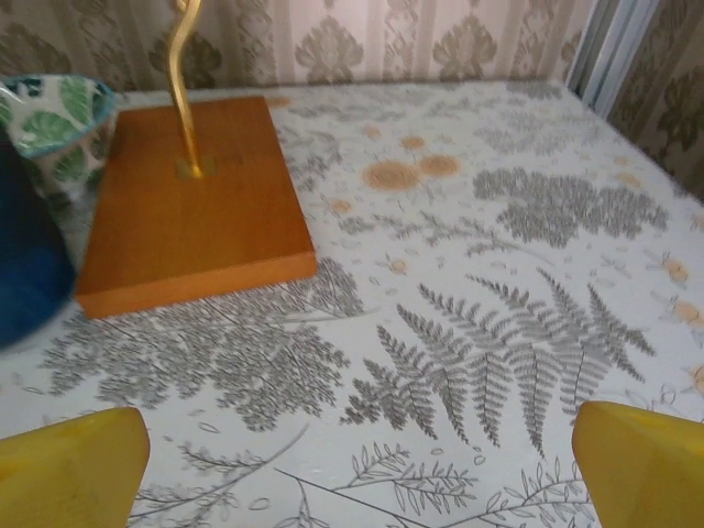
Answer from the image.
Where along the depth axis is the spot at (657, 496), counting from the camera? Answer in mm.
Approx. 70 mm
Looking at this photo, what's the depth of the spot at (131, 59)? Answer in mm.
Approx. 411 mm
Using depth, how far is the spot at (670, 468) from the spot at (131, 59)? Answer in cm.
Approx. 49.2 cm
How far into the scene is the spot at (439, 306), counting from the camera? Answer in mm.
Approx. 229 mm
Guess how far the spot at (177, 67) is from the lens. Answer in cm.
Approx. 24.3 cm
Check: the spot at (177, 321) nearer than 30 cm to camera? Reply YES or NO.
YES
